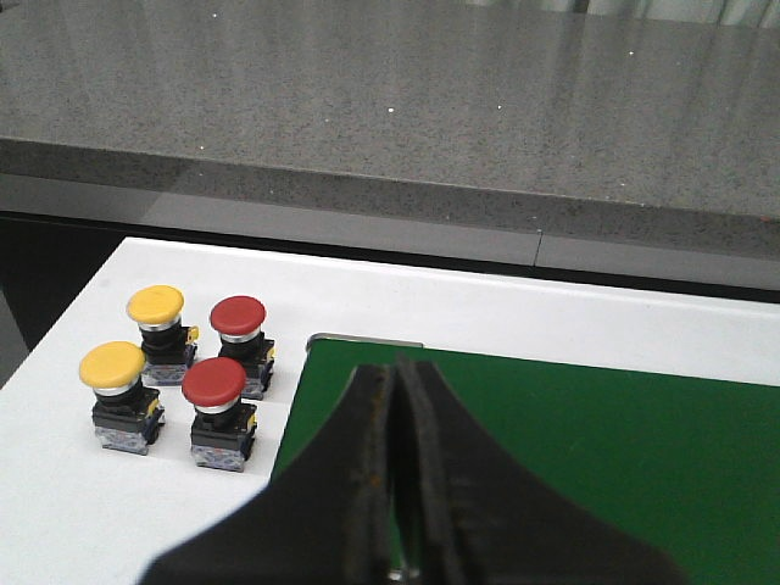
The breadth of the red button at column 215, row 380 is about 0.037 meters.
The red button at column 215, row 380 has a depth from the camera of 0.368 meters.
The camera's distance to the green conveyor belt comes out to 0.344 meters.
